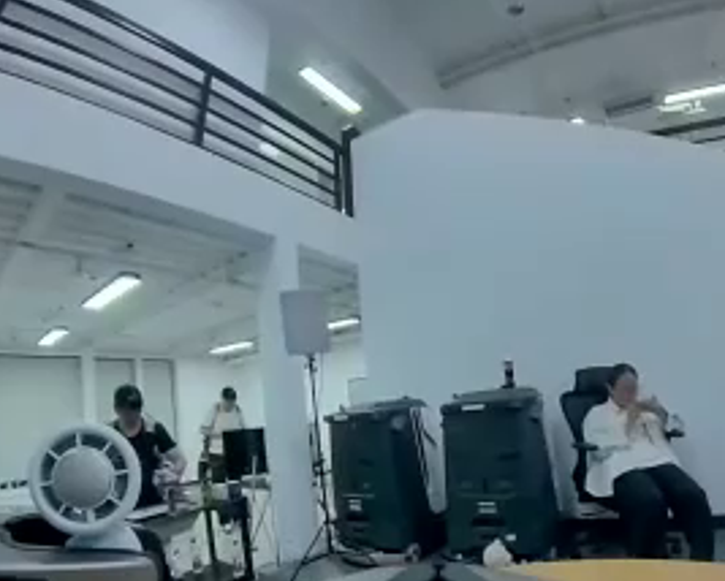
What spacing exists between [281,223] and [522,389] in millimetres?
1833

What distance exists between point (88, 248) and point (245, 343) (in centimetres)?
204.2

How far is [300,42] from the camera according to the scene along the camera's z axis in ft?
11.920

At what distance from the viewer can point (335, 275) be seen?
3.404m

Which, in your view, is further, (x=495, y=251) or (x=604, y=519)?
(x=495, y=251)

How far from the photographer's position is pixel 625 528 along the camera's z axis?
1350mm

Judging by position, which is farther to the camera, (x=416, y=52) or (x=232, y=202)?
(x=416, y=52)

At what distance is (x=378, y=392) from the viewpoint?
2823 millimetres

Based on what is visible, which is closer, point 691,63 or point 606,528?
point 606,528

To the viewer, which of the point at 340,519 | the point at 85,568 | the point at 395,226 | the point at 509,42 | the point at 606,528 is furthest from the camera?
the point at 509,42

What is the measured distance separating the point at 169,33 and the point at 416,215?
2.087 meters

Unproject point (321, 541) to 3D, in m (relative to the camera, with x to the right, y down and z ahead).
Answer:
(-0.299, 1.501, 2.226)

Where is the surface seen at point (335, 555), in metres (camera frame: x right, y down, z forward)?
(-0.217, 1.558, 2.157)

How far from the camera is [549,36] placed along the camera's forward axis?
13.122 ft

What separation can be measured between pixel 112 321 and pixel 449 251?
393.3 cm

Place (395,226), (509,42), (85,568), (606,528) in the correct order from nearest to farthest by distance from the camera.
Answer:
(85,568) → (606,528) → (395,226) → (509,42)

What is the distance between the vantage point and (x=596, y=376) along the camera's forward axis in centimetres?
192.9

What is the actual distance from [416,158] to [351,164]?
663 mm

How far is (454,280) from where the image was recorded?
265.0cm

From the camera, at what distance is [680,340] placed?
1765 millimetres

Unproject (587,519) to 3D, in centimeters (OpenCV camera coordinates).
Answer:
(120.7, 123.5, 178.3)

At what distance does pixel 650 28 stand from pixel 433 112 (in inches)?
112.74

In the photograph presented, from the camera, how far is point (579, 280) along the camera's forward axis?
2170 mm
